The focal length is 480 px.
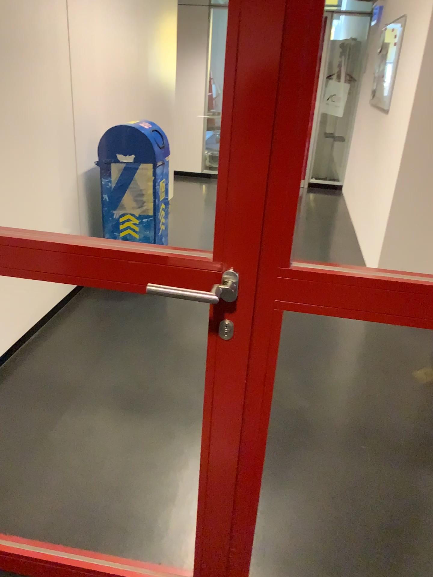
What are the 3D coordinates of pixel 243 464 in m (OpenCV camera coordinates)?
(0.06, 0.42, 1.15)

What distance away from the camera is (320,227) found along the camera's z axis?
2.09m

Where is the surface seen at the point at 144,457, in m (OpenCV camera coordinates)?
(-0.29, 0.69, 1.93)

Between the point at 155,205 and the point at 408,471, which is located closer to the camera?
the point at 408,471

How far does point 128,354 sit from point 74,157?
127 centimetres

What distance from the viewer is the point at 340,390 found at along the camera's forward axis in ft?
8.00

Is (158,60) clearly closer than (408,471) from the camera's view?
No

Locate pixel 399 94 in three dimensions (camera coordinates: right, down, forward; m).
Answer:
(1.30, -1.38, 3.45)

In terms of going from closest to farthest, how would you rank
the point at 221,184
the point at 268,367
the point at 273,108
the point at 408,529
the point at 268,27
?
the point at 268,27 → the point at 273,108 → the point at 221,184 → the point at 268,367 → the point at 408,529

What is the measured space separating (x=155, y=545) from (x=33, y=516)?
0.44 m

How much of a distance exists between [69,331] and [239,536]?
1826 mm

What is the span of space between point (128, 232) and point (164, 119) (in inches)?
84.2

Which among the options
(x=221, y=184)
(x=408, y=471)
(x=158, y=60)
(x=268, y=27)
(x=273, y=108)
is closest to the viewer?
(x=268, y=27)

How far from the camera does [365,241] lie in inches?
149

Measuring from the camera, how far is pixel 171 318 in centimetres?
305

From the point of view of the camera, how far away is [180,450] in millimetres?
1979

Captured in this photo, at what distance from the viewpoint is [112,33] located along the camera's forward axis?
3293mm

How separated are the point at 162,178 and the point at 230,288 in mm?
2283

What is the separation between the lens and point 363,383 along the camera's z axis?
2.50 m

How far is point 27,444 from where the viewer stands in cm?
196

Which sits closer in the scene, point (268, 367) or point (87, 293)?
point (268, 367)

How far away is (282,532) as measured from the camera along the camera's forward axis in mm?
1657

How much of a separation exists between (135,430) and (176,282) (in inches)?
51.0
